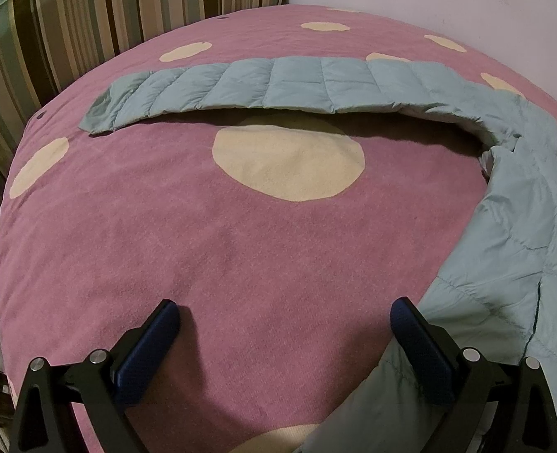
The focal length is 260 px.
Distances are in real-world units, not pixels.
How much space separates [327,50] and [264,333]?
368mm

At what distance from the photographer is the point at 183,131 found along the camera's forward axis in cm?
18.5

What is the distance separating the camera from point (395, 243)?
0.390 feet

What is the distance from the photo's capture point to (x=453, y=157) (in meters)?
0.158

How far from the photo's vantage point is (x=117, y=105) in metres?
0.215

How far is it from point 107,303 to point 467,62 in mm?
620

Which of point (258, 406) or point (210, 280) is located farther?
point (210, 280)

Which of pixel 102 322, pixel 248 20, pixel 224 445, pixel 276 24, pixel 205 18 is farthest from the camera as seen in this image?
pixel 205 18

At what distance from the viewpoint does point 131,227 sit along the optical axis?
13.1 centimetres

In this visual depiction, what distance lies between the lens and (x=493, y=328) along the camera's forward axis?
7.8 cm

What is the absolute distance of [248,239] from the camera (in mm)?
125

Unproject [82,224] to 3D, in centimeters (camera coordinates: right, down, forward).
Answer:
(-13.0, -0.2, 13.4)

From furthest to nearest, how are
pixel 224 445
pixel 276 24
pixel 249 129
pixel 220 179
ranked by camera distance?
pixel 276 24 → pixel 249 129 → pixel 220 179 → pixel 224 445

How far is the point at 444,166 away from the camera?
0.152 m

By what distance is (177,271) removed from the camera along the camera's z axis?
11.5 cm

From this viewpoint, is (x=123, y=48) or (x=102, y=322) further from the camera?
(x=123, y=48)

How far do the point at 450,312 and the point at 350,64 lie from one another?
0.260m

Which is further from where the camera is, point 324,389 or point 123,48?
point 123,48

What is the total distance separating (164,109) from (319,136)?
0.132 m

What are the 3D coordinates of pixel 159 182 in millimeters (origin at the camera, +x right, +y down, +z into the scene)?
(-77, -28, 152)

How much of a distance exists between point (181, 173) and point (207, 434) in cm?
14.6

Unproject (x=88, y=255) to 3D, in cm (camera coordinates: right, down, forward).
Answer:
(-11.2, 1.6, 12.0)

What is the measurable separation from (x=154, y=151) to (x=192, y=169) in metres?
0.044
